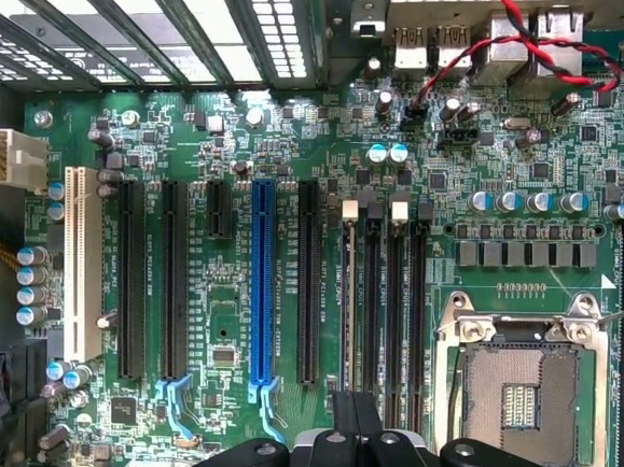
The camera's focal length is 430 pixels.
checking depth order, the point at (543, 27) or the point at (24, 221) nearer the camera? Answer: The point at (543, 27)
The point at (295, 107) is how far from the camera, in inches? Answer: 8 inches
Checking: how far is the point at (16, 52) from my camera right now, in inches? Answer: 6 inches
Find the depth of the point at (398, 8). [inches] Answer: 6 inches
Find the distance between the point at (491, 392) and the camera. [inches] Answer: 7 inches
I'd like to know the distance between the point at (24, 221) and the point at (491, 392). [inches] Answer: 9 inches
